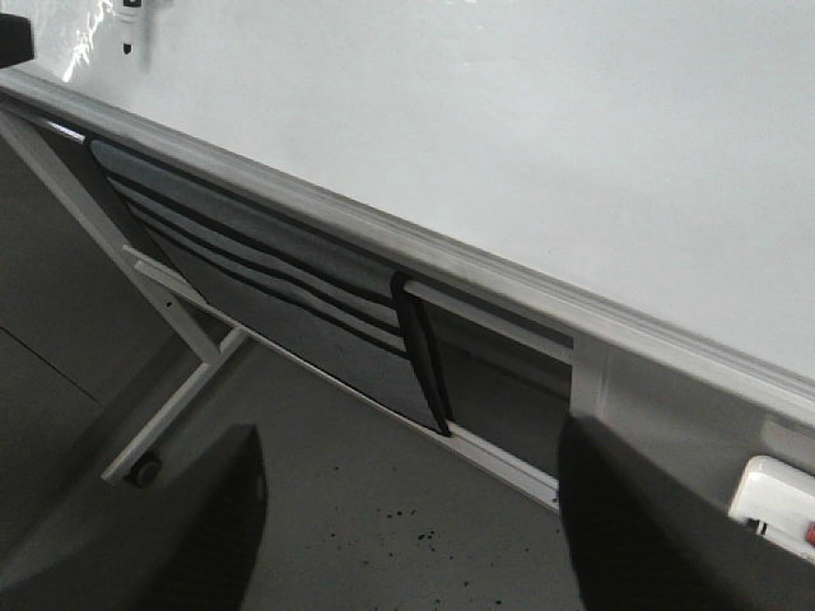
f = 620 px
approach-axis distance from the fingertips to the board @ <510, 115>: 19.3 centimetres
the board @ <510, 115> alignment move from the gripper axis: Right by 4.6 centimetres; up by 4.7 centimetres
